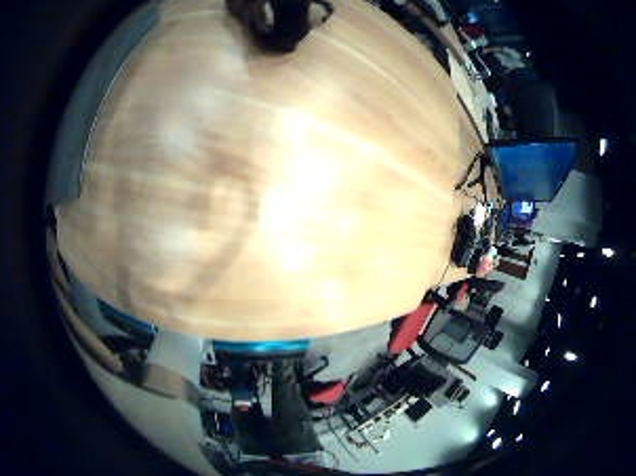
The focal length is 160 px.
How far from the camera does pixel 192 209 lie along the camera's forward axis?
14.3 cm

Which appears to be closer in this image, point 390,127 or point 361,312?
point 390,127

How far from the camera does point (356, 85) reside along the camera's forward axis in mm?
158

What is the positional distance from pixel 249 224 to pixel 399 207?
234mm

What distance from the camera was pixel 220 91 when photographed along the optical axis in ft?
0.361

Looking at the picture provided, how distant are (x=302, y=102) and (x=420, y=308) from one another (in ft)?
4.170

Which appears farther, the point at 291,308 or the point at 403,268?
the point at 403,268

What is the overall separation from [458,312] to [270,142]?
59.17 inches

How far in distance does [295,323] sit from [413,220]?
27.8 centimetres

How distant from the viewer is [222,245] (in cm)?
16.6

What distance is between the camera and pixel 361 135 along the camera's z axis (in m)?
0.186

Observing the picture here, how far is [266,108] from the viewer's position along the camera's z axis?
5.34 inches

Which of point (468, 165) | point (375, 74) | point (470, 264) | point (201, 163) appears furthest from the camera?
point (470, 264)

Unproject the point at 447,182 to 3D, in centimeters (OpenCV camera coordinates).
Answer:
(32.4, -12.7, 29.8)

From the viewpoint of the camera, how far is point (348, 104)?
16.4 centimetres

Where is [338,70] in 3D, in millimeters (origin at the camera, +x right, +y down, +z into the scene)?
(23, -232, 142)

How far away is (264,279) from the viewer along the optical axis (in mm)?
196

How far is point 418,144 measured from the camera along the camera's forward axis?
0.229 m

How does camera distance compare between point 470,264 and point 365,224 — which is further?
point 470,264

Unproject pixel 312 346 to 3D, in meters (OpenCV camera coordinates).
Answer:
(-0.064, 1.004, 1.330)

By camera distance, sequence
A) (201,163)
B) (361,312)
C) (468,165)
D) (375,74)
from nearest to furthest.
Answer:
(201,163) < (375,74) < (361,312) < (468,165)

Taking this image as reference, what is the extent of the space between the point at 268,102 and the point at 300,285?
0.766 feet

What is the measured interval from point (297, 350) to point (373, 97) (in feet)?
1.701
